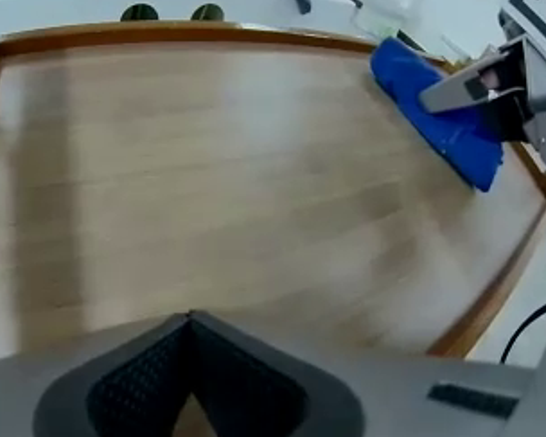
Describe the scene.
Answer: A light wooden surface with a raised, darker wooden rim fills most of the view. At the upper right, a robot arm's gripper holds a blue cloth against it. Dark gripper fingers show at the bottom, and a pale surface with a few small items lies beyond the rim.
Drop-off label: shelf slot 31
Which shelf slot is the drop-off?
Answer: The drop-off is shelf slot 31.
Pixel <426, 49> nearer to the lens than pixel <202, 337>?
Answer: Nope.
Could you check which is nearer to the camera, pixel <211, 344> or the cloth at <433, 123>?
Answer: Pixel <211, 344>.
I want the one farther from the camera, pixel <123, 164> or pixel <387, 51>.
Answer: Pixel <387, 51>.
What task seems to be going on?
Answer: Wiping a wooden surface with a cloth.
